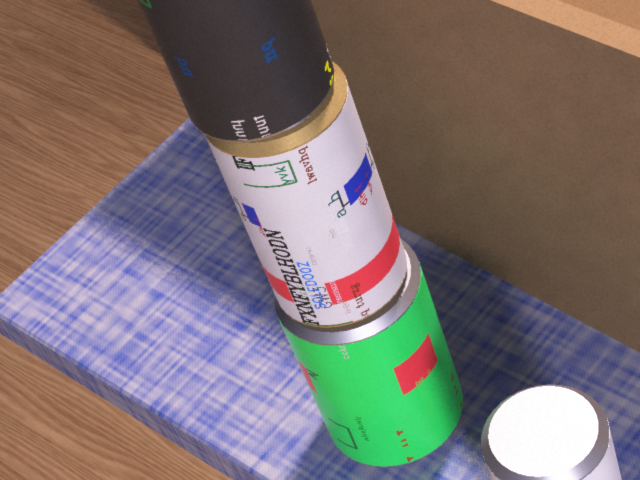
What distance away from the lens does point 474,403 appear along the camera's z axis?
0.83m

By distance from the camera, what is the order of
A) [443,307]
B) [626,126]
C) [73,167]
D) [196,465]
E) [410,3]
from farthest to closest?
[73,167] > [196,465] > [443,307] > [410,3] > [626,126]

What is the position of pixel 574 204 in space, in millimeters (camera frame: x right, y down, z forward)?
(125, -17, 771)

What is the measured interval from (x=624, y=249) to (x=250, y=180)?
202mm

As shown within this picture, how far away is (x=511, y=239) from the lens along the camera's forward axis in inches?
33.26

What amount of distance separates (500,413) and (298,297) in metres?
0.12

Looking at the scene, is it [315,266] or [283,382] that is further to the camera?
[283,382]

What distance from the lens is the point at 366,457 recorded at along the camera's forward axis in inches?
31.96

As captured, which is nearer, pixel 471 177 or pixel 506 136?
pixel 506 136

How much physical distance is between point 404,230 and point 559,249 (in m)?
0.14

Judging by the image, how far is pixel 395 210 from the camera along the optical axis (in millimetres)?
927

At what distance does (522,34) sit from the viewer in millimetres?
704

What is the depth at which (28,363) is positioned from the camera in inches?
89.99

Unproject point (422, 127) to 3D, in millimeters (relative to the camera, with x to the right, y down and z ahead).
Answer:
(54, -59, 832)

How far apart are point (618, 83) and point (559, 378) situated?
0.680ft

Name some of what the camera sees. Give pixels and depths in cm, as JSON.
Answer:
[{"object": "can", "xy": [383, 377], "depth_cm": 76.2}]

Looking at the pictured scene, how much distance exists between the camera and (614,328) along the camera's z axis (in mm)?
828

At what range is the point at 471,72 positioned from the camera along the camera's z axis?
758 mm
